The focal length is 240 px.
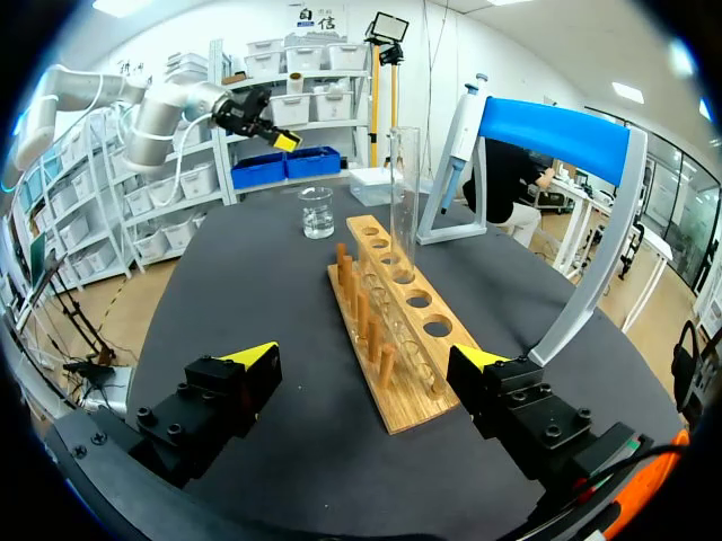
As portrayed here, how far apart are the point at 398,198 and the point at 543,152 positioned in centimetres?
19.9

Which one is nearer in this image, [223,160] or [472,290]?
[472,290]

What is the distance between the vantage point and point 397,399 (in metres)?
0.180

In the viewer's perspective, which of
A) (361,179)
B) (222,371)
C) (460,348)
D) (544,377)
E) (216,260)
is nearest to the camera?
(222,371)

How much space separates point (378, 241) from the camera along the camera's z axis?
259mm

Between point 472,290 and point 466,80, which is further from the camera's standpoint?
point 466,80

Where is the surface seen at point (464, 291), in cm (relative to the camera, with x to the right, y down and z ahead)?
(13.8, 3.9, 31.3)

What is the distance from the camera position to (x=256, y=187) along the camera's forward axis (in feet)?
5.335

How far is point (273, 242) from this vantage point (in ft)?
1.423

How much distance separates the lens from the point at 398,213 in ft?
0.564

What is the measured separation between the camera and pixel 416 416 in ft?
0.541

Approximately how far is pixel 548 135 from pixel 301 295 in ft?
1.224

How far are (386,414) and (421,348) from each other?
2.86 inches

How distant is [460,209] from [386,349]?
50.4 centimetres

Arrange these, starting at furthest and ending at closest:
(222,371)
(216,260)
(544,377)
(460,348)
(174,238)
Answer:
(174,238), (216,260), (544,377), (460,348), (222,371)

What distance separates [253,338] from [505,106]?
441 mm

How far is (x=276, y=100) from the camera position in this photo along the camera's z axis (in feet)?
4.200

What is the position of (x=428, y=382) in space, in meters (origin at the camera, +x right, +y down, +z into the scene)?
(0.057, 0.109, 0.192)

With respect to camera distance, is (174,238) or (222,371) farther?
(174,238)

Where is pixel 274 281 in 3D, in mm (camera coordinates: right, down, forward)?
(-136, 27, 338)

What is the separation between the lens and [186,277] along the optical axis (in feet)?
1.121

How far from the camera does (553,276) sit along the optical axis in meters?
0.329

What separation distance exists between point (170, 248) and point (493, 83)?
414.4 centimetres
